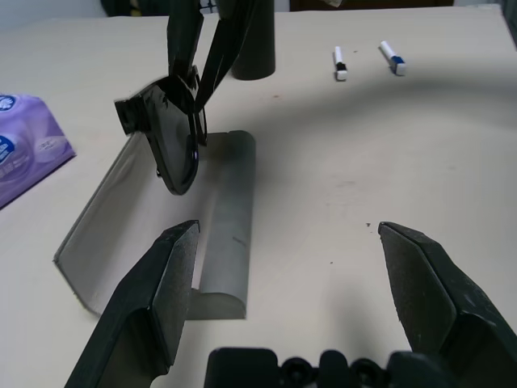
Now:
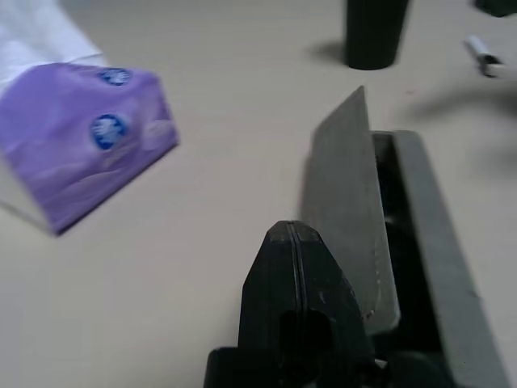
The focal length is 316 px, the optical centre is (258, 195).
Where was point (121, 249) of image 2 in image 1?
[10, 243]
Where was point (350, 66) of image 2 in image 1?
[239, 79]
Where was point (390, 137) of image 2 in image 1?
[226, 135]
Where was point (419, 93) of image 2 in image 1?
[283, 97]
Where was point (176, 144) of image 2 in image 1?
[74, 155]
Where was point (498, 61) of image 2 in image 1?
[347, 67]
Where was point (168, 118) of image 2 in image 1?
[61, 134]
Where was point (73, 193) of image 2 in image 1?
out of view
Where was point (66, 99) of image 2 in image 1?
out of view
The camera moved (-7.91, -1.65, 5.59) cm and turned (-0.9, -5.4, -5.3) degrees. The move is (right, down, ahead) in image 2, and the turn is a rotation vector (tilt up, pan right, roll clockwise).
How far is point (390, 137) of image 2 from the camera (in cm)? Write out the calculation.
In image 1: (226, 135)
Lens distortion: small
With the camera's turn undone = (226, 135) rotated by (0.9, 5.4, 5.3) degrees = (262, 129)
Parallax in x = 262 - 390 = -128 px
Pixels from centre = 262 - 258 = 4 px
Depth = (focal length * move right - pixels from centre * move ahead) / parallax = (316 * (-7.91) - 4 * 5.59) / (-128) = (-2499.56 - 22.36) / (-128) = -2521.92 / (-128) = 19.7 cm
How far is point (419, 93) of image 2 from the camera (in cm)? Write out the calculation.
In image 1: (283, 97)
Lens distortion: small
With the camera's turn undone = (283, 97) rotated by (0.9, 5.4, 5.3) degrees = (323, 94)
Parallax in x = 323 - 419 = -96 px
Pixels from centre = 323 - 258 = 65 px
Depth = (focal length * move right - pixels from centre * move ahead) / parallax = (316 * (-7.91) - 65 * 5.59) / (-96) = (-2499.56 - 363.35) / (-96) = -2862.91 / (-96) = 29.8 cm
